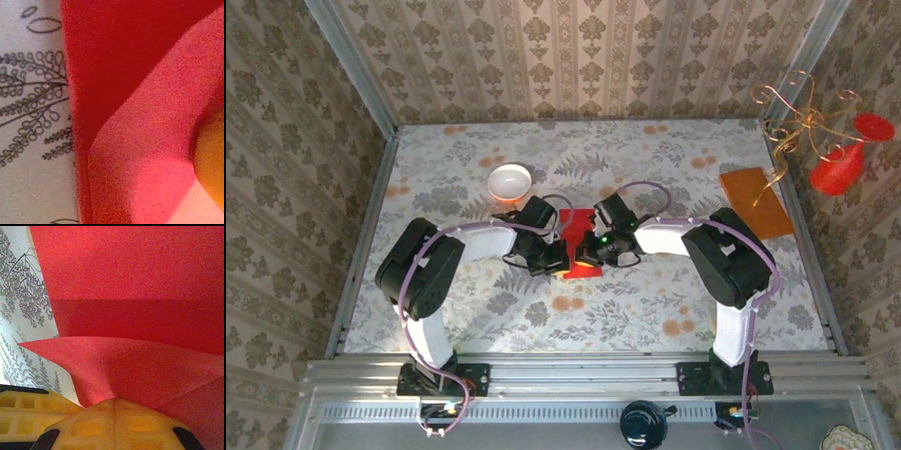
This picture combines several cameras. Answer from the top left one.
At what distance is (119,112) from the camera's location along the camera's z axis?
73 millimetres

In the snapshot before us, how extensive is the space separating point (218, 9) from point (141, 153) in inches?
1.40

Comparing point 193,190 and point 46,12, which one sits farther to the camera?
point 193,190

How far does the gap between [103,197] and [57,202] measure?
0.036 feet

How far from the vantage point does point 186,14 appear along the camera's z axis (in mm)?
72

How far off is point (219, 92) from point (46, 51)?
45 millimetres

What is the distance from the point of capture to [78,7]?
61 millimetres

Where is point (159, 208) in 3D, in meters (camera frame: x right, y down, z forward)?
(0.012, 0.025, 0.091)

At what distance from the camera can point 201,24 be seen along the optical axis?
0.246 feet

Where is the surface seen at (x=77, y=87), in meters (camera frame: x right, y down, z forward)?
(-0.006, -0.005, 0.066)

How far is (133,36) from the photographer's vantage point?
0.07m

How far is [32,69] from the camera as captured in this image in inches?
2.41

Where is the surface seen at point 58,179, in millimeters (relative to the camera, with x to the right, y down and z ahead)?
(-11, 14, 73)

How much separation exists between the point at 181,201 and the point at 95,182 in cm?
3.0

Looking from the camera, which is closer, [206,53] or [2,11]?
[2,11]

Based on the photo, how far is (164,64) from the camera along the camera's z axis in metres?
0.07

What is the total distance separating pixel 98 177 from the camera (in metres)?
0.08

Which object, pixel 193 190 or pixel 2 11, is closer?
pixel 2 11

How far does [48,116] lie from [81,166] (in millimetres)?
14

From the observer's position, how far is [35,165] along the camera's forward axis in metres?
0.07
